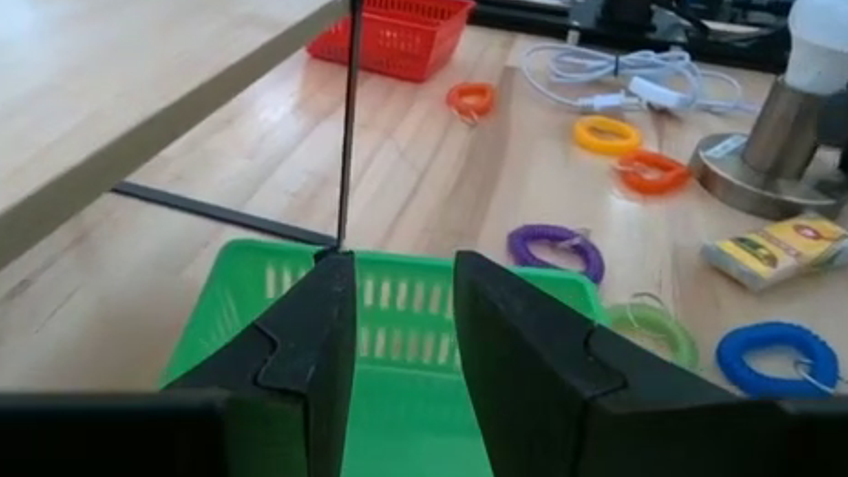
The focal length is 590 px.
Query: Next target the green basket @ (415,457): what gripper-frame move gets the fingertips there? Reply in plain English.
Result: In the tool frame, the green basket is offset from the fingertips by 0.01 metres right, 0.13 metres down and 0.09 metres forward.
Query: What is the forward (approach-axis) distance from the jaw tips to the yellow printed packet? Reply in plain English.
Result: Projected onto the approach axis, the distance from the fingertips to the yellow printed packet comes to 0.21 metres.
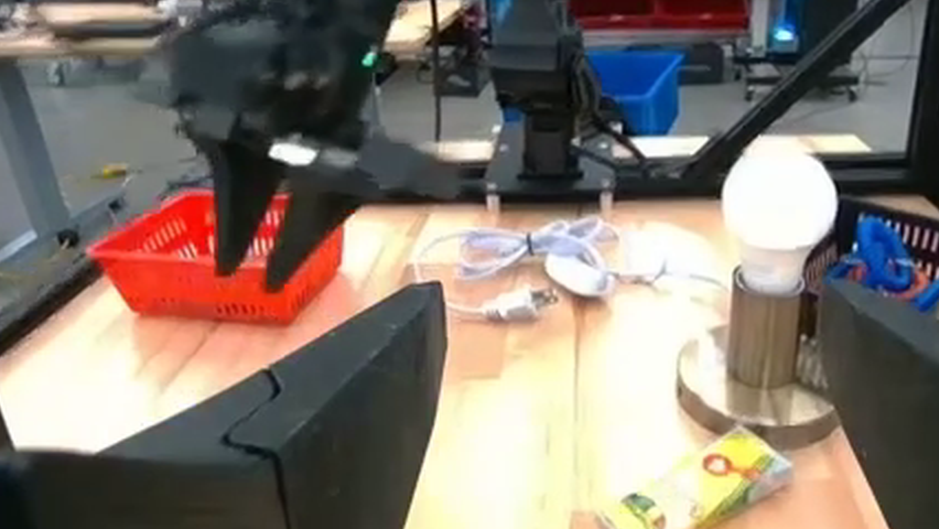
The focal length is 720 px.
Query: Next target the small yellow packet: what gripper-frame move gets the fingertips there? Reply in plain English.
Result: In the tool frame, the small yellow packet is offset from the fingertips by 0.07 metres right, 0.19 metres down and 0.18 metres forward.
